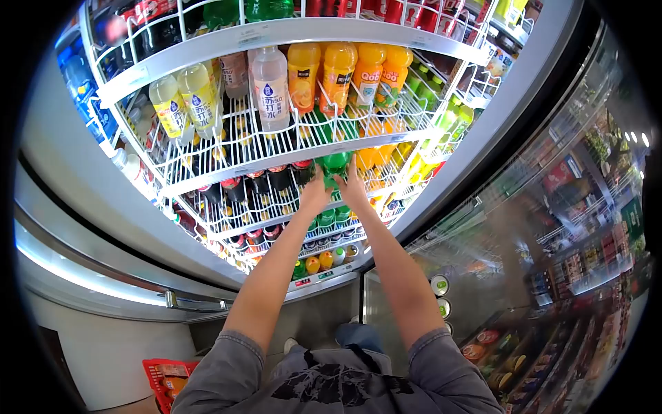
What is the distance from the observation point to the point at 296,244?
1.324 feet

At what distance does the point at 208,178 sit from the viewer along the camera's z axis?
0.350 metres

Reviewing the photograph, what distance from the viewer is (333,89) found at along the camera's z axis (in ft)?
1.295

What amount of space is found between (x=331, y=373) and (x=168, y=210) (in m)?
0.514

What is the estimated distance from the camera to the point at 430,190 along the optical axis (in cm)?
57.2

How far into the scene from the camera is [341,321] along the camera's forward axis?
1.375m

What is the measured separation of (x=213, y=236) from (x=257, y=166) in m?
0.388

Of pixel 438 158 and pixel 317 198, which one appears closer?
pixel 317 198

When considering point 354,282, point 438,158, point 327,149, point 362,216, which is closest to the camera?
point 327,149

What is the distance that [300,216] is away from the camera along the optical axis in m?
0.438

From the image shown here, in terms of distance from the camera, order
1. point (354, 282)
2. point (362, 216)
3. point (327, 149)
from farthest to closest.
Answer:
point (354, 282)
point (362, 216)
point (327, 149)

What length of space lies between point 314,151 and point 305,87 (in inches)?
5.49

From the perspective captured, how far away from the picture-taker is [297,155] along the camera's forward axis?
405 mm

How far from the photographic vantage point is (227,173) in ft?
1.182

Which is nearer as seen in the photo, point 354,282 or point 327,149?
point 327,149

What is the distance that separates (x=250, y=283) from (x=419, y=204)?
516mm

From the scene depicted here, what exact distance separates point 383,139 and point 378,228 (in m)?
0.192

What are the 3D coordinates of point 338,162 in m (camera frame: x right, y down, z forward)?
(0.002, -0.103, 0.535)

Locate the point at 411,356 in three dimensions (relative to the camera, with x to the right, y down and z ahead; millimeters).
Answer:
(115, 239, 252)

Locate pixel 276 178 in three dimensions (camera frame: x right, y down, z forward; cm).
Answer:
(-18.2, -7.3, 61.6)

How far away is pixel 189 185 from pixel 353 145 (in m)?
0.347

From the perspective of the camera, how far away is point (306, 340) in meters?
1.357
